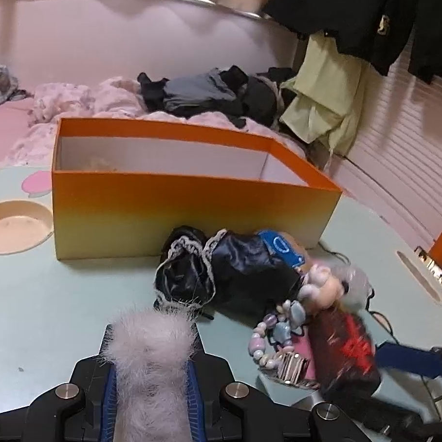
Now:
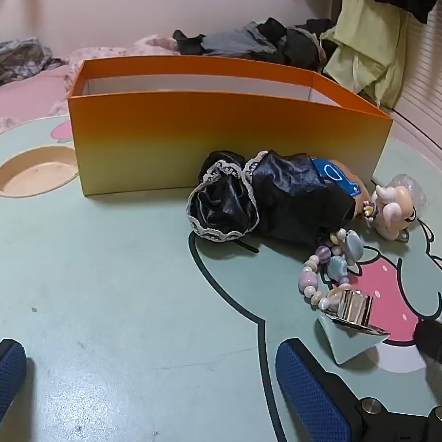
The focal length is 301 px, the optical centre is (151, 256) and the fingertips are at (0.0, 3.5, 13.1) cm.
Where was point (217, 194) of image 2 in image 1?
[180, 270]
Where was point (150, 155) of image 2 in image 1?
[120, 227]
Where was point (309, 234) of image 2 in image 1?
[258, 305]
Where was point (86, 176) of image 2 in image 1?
[61, 243]
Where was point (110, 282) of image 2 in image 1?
[85, 346]
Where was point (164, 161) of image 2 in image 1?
[133, 233]
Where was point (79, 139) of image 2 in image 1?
[58, 211]
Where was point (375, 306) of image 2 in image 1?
[310, 366]
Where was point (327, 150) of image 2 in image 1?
[278, 222]
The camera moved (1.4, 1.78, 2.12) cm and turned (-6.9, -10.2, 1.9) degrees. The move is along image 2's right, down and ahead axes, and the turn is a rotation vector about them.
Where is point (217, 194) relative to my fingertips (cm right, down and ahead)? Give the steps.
Match in image 1: (180, 270)
Lens distortion: small
With the camera's turn undone = (180, 270) rotated by (6.9, 10.2, -1.9) degrees = (236, 232)
Parallax in y = 232 − 194 = 38 px
Pixels from centre = 232 − 256 = -24 px
Depth = (focal length × move down − pixels from centre × move ahead) ÷ parallax = (301 × 1.78 − (-24) × 2.12) ÷ 38 = (535.78 − (-50.88)) ÷ 38 = 586.66 ÷ 38 = 15.4 cm
Right of the camera ≈ 3.5 cm
Down from the camera ≈ -3.3 cm
Offset = (right, down, depth) − fingertips = (3.5, -3.3, 15.4) − (0.0, 3.5, 13.1) = (3.5, -6.8, 2.3) cm
Between the fingers? no
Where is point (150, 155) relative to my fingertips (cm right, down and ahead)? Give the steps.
Match in image 1: (120, 227)
Lens distortion: too large to triangulate
Depth ≈ 17.0 cm
Right of the camera ≈ -0.1 cm
Down from the camera ≈ -6.0 cm
Offset = (right, down, depth) − fingertips = (-0.1, -6.0, 17.0) − (0.0, 3.5, 13.1) = (-0.1, -9.5, 3.9) cm
Between the fingers? no
